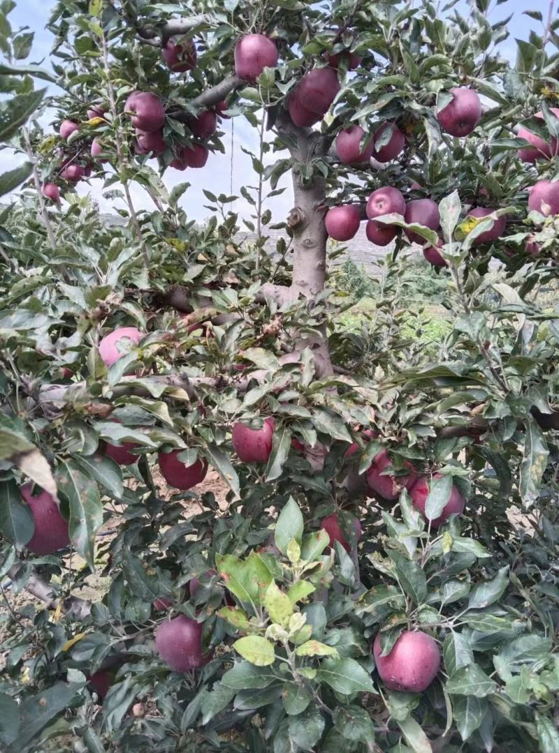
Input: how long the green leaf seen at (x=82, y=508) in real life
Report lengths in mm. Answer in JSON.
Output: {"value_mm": 102}
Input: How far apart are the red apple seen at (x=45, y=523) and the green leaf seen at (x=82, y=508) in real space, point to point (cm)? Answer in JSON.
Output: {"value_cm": 11.7}
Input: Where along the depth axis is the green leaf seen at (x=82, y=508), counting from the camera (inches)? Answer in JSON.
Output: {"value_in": 26.1}
